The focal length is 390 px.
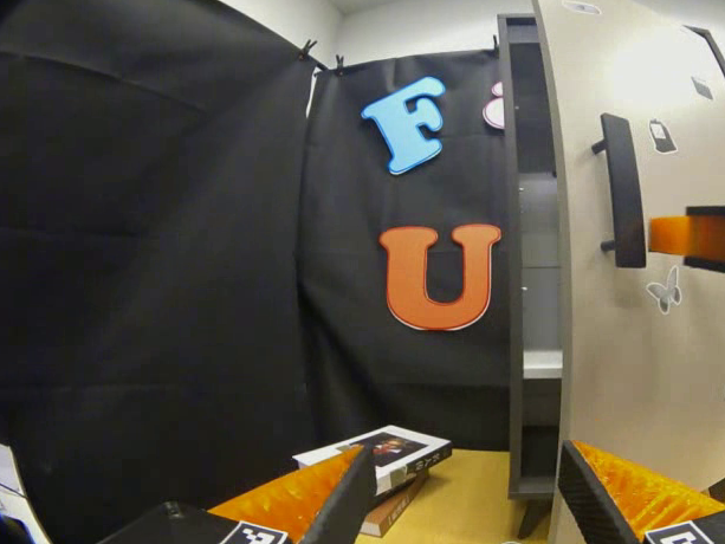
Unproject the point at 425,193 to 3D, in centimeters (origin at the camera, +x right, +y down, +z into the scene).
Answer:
(15.9, -23.7, 97.4)

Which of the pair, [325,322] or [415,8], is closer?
[325,322]

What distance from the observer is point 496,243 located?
2.808 feet

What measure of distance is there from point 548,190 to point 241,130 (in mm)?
845

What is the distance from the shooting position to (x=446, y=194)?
0.950 m

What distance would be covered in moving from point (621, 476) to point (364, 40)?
187.9cm

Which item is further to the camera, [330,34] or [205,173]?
[330,34]

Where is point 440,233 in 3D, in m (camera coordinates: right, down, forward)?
(0.193, -0.110, 0.931)

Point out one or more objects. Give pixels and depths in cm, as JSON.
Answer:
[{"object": "dark grey cabinet", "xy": [530, 244], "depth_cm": 41.3}]

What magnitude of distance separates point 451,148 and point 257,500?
3.373 feet

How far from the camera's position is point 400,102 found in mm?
1063

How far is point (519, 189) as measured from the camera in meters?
0.413

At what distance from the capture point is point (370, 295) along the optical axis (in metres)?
0.978

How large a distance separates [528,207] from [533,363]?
8.51 inches

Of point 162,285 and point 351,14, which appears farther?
point 351,14

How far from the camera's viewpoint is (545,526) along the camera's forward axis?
446 mm

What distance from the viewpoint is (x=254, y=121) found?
97.9cm

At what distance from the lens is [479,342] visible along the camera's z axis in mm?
843
